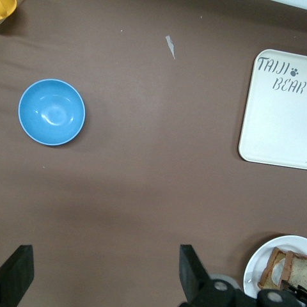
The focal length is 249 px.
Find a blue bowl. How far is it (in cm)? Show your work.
Location: (52, 112)
Edges: (18, 112), (85, 112)
Size in pixels = 85 − 18 = 67 px
True size ≈ 13.5 cm
Distance = focal length × true size / size in pixels = 249 × 13.5 / 67 = 50.2 cm
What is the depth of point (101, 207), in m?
0.584
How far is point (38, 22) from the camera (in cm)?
52.9
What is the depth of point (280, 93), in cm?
58.4
